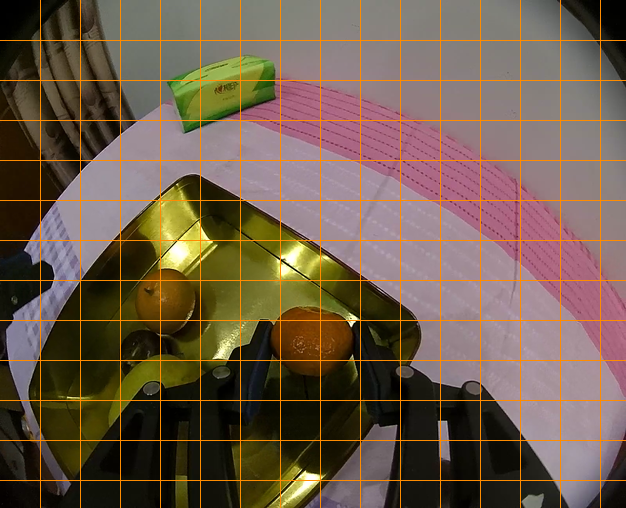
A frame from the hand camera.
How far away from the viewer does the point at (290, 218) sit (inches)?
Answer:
Approximately 7.3 in.
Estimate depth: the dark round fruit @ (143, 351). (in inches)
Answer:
Approximately 4.5 in.
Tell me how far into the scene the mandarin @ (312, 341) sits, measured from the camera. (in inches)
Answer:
Approximately 3.8 in.
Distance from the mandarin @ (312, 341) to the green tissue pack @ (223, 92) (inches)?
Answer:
Approximately 11.7 in.
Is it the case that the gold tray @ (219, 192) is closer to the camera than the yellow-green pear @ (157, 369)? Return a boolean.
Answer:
False
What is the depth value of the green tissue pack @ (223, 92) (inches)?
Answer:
Approximately 8.9 in.
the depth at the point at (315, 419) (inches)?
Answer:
Approximately 4.9 in.
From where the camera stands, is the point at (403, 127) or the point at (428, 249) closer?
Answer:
The point at (428, 249).
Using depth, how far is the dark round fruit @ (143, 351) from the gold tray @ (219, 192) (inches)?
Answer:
Approximately 4.3 in.
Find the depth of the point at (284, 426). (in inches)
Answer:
Approximately 4.8 in.
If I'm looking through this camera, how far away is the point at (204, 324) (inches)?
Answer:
Approximately 5.8 in.
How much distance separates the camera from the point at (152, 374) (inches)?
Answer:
Approximately 3.2 in.
